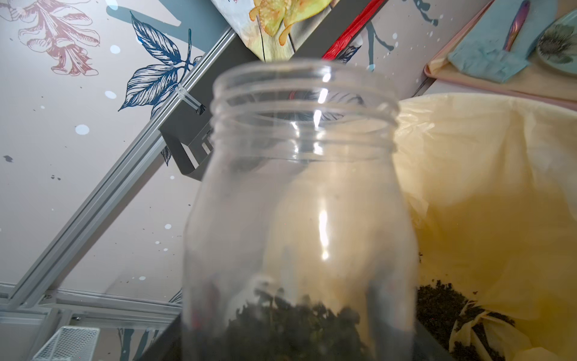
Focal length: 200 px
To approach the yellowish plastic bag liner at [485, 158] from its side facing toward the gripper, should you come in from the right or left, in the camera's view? left
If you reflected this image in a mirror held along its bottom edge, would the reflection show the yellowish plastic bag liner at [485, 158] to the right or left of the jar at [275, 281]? right
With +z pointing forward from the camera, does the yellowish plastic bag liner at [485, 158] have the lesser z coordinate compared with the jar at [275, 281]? no
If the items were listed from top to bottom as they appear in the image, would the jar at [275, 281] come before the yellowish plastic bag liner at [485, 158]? no
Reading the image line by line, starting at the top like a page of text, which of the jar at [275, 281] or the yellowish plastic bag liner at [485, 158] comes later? the jar
